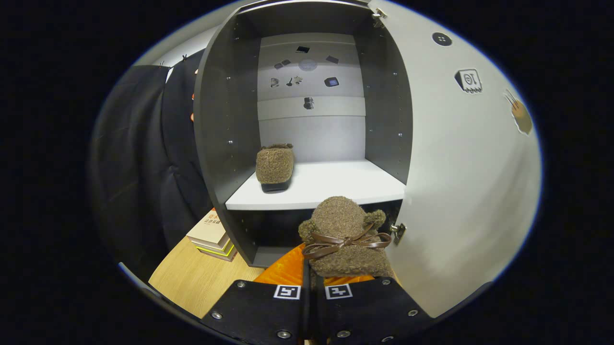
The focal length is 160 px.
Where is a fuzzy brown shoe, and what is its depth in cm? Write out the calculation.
Pixel: (276, 156)
Endpoints: (255, 167), (293, 167)
Size in pixels = 293 - 255 = 38 px
Actual size ≈ 7.0 cm
Depth = focal length · actual size / size in pixels = 160 · 7.0 / 38 = 29.5 cm
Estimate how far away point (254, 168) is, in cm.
40.4
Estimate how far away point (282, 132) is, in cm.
46.4
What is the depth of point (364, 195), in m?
0.257
